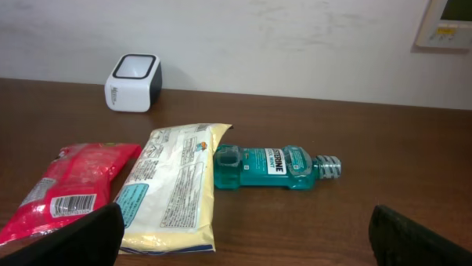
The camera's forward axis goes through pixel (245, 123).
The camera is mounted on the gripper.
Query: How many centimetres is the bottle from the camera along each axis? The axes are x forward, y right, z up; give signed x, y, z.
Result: 33.4, 3.6, -5.7
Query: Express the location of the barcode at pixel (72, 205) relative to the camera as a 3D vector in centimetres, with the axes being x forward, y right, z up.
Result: 26.4, -18.1, -8.6
